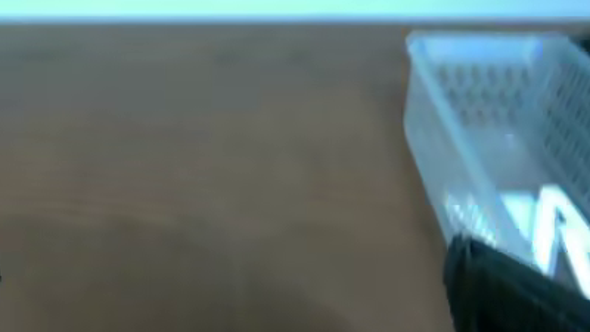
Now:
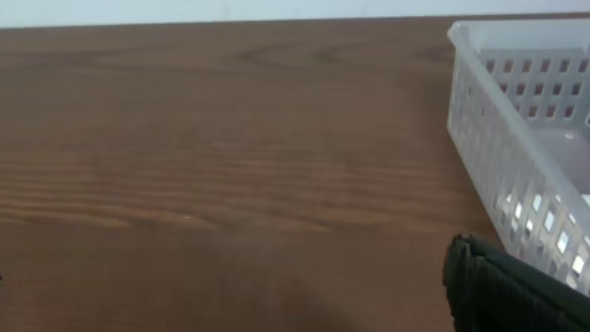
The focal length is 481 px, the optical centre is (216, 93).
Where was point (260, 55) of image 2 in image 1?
[233, 55]
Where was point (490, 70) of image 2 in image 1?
[442, 79]
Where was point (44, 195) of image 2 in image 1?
[29, 192]
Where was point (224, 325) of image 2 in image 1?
[199, 312]
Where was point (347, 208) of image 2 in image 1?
[311, 205]
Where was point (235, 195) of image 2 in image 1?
[209, 192]
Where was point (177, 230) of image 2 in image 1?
[155, 226]
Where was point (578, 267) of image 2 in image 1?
hidden
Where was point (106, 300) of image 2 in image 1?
[90, 291]
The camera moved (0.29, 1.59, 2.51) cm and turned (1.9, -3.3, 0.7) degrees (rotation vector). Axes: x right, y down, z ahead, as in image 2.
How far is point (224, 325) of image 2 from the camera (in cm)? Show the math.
In image 1: (199, 312)
Lens distortion: small
With the camera's turn undone = (199, 312) rotated by (-1.9, 3.3, -0.7) degrees = (229, 332)
Shift in y = 332 - 325 = 7 px, too small to triangulate
Depth ≈ 26.2 cm
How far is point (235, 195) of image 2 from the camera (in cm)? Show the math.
In image 1: (209, 192)
Lens distortion: small
With the camera's turn undone = (209, 192) rotated by (-1.9, 3.3, -0.7) degrees = (238, 209)
Shift in y = 209 - 195 = 14 px
Pixels from centre = 209 - 93 = 116 px
Depth = (focal length × move down - pixels from centre × move ahead) / shift = (481 × 1.59 - 116 × 2.51) / 14 = (764.79 - 291.16) / 14 = 473.63 / 14 = 33.8 cm
